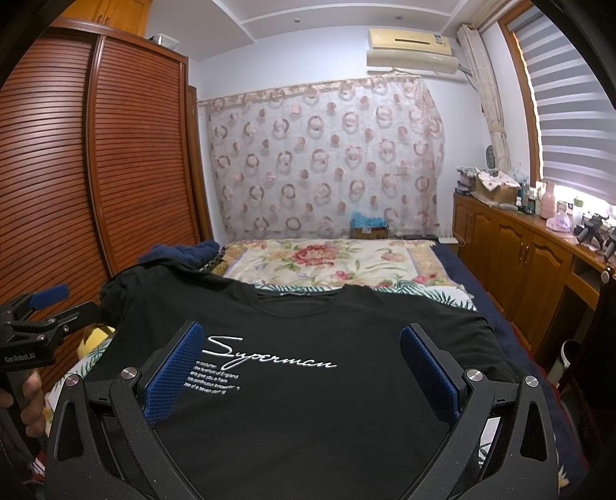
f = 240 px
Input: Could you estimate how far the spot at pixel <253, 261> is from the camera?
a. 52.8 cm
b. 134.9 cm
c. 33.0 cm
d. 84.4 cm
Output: b
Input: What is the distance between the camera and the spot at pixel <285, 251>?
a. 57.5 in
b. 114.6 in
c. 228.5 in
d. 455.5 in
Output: a
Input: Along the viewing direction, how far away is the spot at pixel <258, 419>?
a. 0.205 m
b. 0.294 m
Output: a
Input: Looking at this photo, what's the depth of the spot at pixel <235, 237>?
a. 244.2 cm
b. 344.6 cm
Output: a
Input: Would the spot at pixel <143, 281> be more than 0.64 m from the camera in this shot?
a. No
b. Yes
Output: a
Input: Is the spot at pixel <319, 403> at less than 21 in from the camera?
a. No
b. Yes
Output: b
